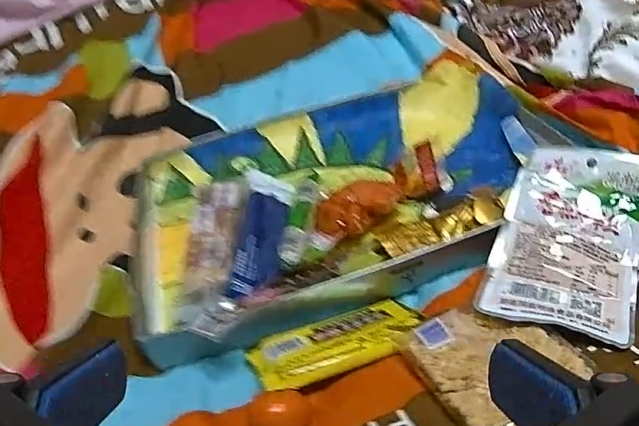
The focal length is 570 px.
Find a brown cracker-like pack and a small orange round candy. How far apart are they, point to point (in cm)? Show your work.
Brown cracker-like pack: at (466, 384), depth ~ 28.0 cm
Small orange round candy: at (279, 416), depth ~ 29.7 cm
Gap in the image plane ~ 10.1 cm
Depth gap = 29.7 - 28.0 = 1.7 cm
Distance = sqrt(gap in the image plane**2 + depth gap**2) = sqrt(10.1**2 + 1.7**2) = 10.2 cm
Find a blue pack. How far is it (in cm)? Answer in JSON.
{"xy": [254, 242], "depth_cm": 43.3}
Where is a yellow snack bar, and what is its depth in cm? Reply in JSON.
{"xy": [331, 349], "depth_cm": 33.2}
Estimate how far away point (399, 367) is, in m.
0.321
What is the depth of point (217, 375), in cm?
36.1
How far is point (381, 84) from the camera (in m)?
0.632
